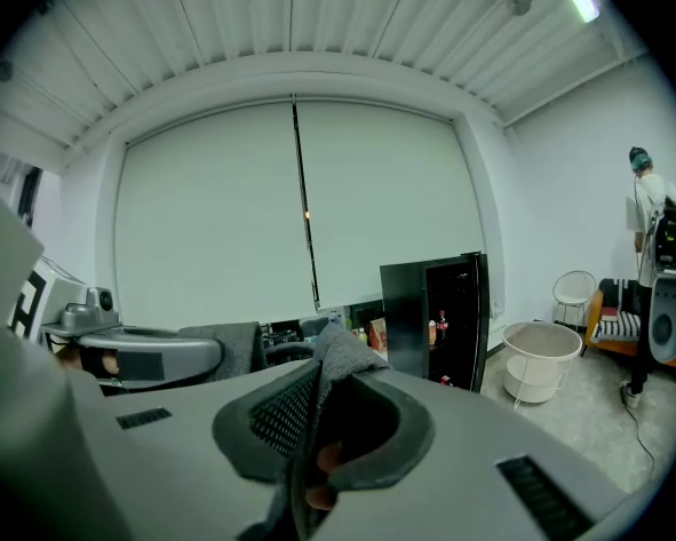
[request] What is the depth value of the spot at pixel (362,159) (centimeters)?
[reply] 123.0 cm
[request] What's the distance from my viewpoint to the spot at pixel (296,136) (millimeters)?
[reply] 1132 mm
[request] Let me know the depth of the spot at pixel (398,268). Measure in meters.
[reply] 0.806 m
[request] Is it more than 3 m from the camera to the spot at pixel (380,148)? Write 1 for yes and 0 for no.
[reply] 0
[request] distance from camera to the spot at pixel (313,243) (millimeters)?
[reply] 1156 mm
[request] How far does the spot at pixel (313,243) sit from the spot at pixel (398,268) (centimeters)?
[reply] 59.9 cm
